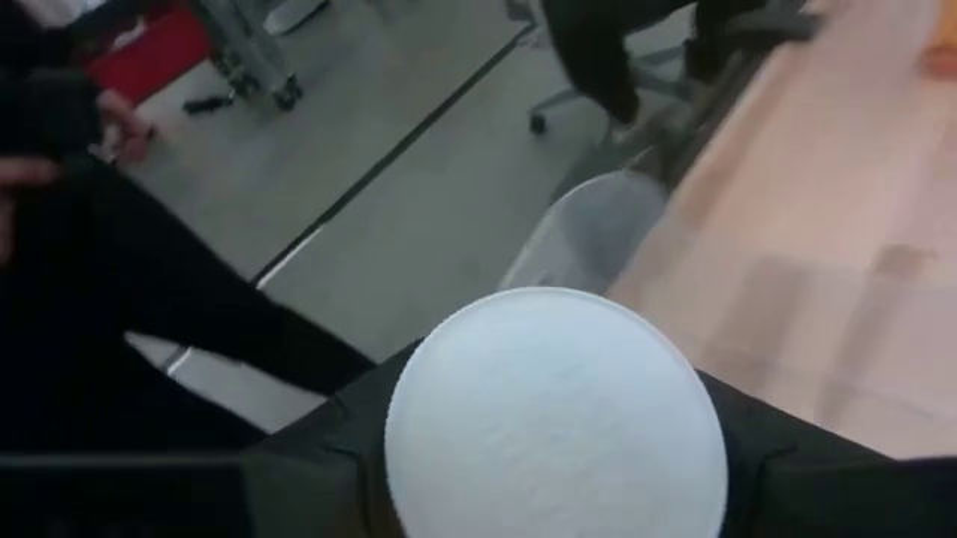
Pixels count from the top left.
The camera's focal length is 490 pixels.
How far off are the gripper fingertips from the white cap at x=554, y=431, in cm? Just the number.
4.4
